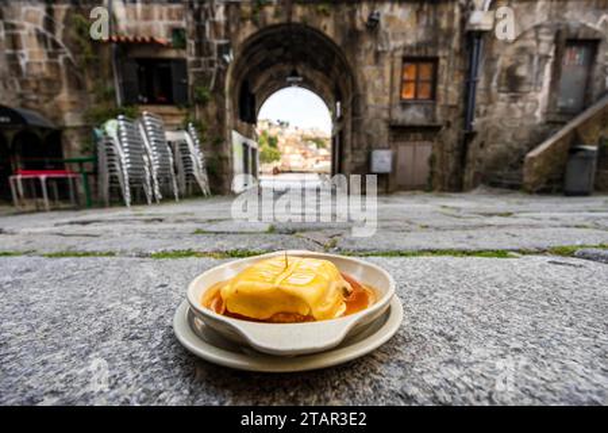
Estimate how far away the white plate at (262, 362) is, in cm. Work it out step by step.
Opposite edges: (172, 331), (400, 325)
Real span: about 32.1 cm
Span in the image = sqrt((400 - 172)^2 + (331 - 325)^2) = 228 px
Focal length: about 310 px
Depth = focal length * real span / span in the image = 310 * 32.1 / 228 = 43.6 cm
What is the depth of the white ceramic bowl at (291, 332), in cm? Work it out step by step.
Opposite edges: (190, 307), (395, 293)
Real span: about 27.6 cm
Span in the image = sqrt((395 - 190)^2 + (307 - 293)^2) = 205 px
Depth = focal length * real span / span in the image = 310 * 27.6 / 205 = 41.7 cm
